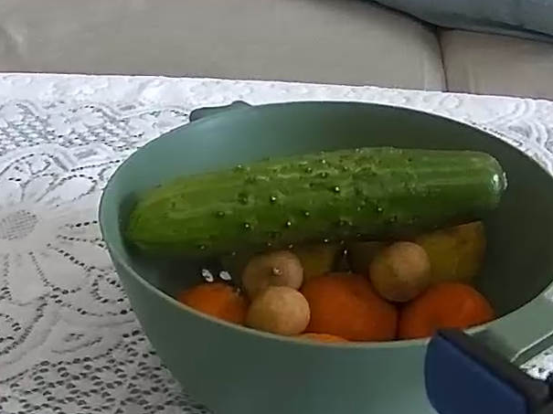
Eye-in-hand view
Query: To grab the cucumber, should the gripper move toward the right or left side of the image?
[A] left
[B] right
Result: B
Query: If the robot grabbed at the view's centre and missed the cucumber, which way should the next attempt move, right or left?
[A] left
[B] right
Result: B
